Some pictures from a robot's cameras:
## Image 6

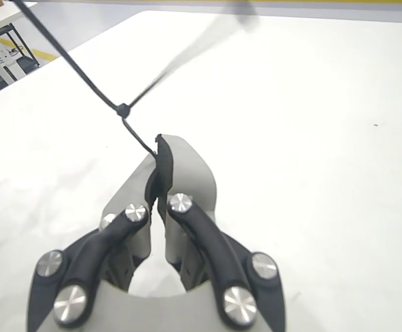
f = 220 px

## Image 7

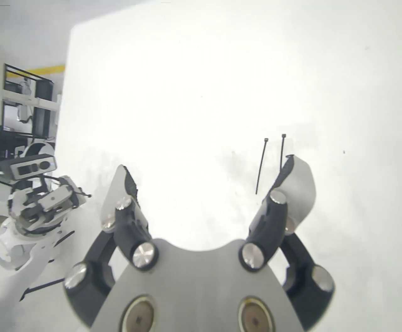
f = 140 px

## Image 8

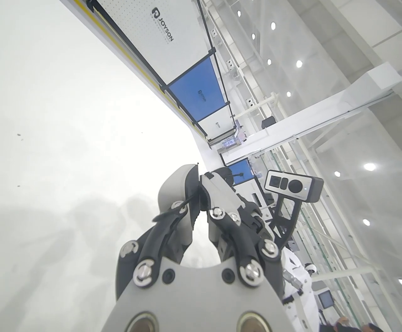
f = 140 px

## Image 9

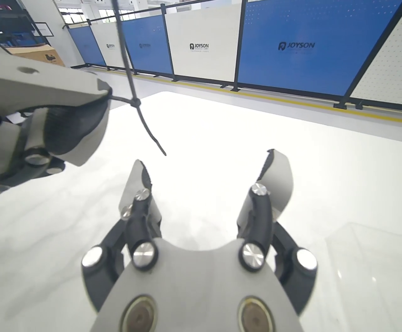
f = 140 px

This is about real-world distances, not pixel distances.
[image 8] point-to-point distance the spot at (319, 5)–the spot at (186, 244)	4.934 m
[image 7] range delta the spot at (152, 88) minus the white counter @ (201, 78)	0.048 m
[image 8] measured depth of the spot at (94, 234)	0.151 m
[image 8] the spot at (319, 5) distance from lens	2.793 m
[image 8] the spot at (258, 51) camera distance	4.400 m
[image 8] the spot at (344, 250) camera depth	3.890 m
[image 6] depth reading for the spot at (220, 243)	0.075 m
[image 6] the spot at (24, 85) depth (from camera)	0.375 m
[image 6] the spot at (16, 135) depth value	0.293 m
